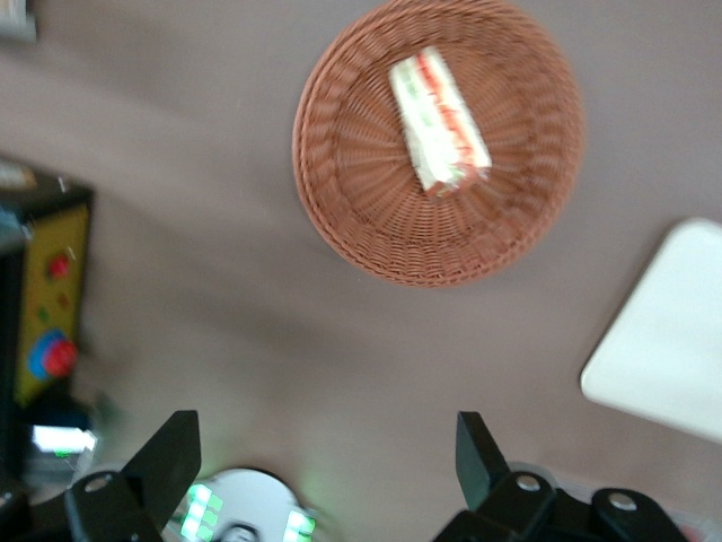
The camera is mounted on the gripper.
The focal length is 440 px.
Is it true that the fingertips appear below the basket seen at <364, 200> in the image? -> Yes.
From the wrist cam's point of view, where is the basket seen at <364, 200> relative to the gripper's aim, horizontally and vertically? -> It needs 2 cm to the right and 8 cm up.
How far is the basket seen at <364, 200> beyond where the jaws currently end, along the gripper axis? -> 36 cm more.
